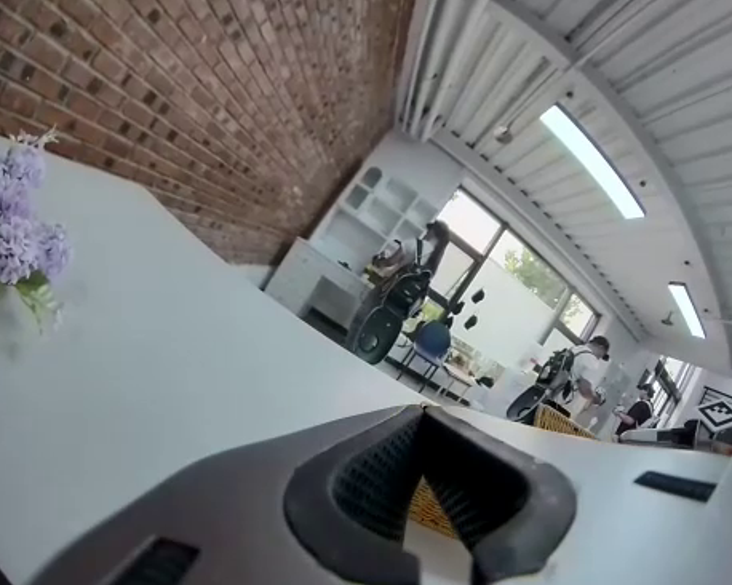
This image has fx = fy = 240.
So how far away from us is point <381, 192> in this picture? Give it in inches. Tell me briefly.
The camera is separated from point <381, 192> by 102.2in.

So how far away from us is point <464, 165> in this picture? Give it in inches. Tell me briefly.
The camera is separated from point <464, 165> by 107.7in.

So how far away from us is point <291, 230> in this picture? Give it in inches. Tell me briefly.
The camera is separated from point <291, 230> by 94.8in.

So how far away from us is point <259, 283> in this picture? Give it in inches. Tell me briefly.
The camera is separated from point <259, 283> by 93.0in.

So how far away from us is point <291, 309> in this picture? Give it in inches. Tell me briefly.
The camera is separated from point <291, 309> by 93.8in.

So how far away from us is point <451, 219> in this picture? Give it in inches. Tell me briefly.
The camera is separated from point <451, 219> by 124.4in.

